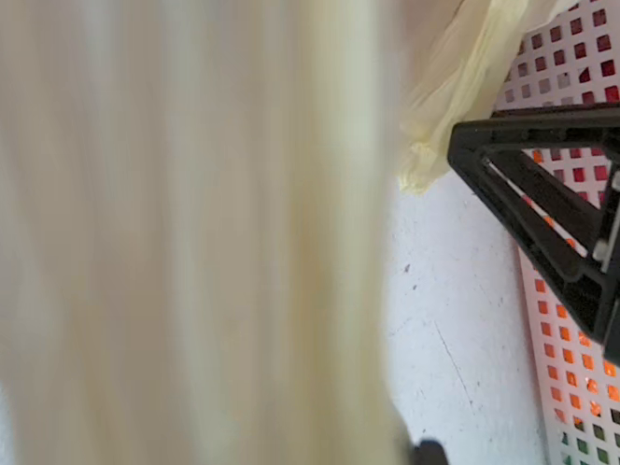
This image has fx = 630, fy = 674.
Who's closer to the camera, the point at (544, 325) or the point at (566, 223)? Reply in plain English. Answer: The closer one is the point at (566, 223).
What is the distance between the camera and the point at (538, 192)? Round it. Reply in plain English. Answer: Looks like 0.20 meters.
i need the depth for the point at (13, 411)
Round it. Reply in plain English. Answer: I'd estimate 0.19 meters.
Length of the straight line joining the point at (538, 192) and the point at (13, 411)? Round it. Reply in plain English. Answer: 0.17 meters
